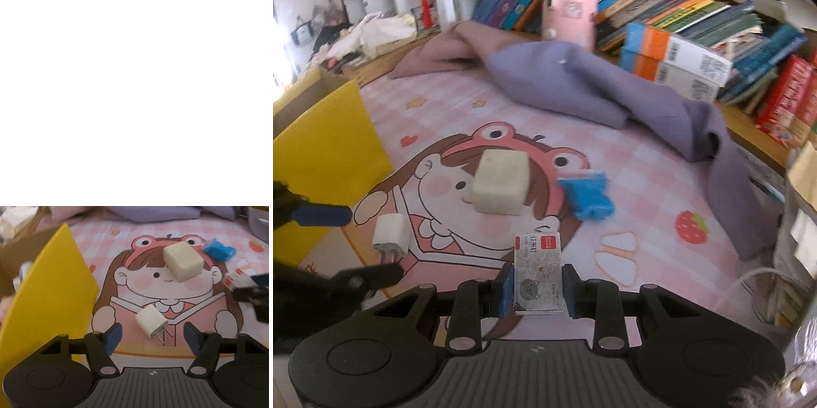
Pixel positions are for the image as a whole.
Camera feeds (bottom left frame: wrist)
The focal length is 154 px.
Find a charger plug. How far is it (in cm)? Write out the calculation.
Location: (151, 323)
Opposite edges: (145, 333), (164, 316)
Apparent span = √((164 - 145)² + (333 - 316)²) = 25 px
True span ≈ 2.8 cm
Depth = focal length · true span / apparent span = 154 · 2.8 / 25 = 17.2 cm
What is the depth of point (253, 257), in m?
0.246
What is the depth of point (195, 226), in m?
0.305
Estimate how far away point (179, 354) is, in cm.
16.3
